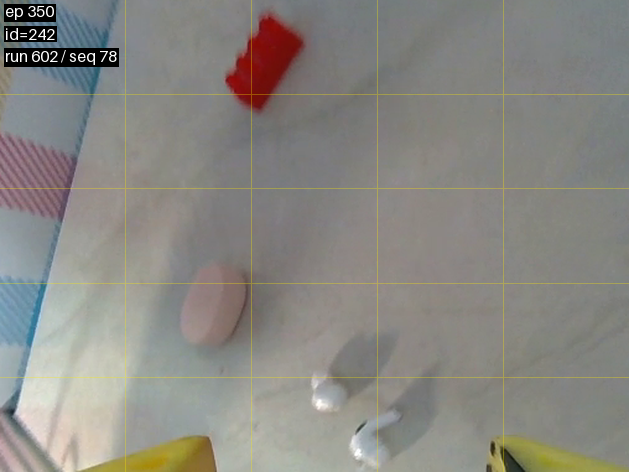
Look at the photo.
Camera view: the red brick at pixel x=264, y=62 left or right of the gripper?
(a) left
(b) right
(a)
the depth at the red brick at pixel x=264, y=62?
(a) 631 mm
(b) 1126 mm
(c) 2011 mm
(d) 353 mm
(d)
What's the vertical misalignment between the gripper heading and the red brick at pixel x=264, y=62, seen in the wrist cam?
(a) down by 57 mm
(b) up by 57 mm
(b)
